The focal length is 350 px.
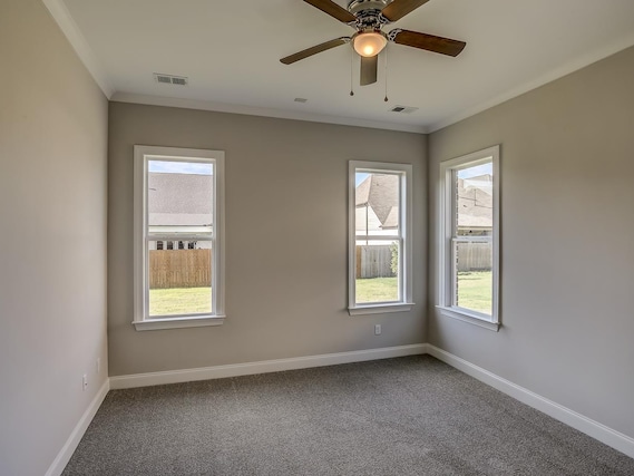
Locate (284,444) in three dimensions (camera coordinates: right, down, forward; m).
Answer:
(-0.23, 1.45, 2.48)

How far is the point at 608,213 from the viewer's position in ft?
8.54

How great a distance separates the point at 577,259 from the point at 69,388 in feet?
12.4

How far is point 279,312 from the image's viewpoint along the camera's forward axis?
3785 millimetres

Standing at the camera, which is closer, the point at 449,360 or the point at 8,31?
the point at 8,31

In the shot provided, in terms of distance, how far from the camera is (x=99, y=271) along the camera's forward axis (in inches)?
118

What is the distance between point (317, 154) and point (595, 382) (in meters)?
3.13

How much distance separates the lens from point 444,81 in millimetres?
3138

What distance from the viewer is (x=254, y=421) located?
2.76 metres

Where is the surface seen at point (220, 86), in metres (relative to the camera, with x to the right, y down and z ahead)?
(-0.88, -1.37, 3.16)

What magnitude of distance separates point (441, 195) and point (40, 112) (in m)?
3.79

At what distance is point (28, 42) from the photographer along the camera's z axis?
175 centimetres

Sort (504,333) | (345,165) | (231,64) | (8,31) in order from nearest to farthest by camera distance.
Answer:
(8,31) < (231,64) < (504,333) < (345,165)

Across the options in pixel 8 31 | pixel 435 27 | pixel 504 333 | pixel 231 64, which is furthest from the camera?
pixel 504 333

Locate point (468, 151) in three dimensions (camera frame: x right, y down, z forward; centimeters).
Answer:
(161, -93, 383)

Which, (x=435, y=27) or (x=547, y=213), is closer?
(x=435, y=27)

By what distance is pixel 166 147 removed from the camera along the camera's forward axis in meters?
3.40

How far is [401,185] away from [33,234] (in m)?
3.68

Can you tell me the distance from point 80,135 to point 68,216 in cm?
65

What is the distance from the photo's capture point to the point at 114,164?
325cm

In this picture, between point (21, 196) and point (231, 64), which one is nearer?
point (21, 196)

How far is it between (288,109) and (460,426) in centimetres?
332

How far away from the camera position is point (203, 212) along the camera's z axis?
11.8ft
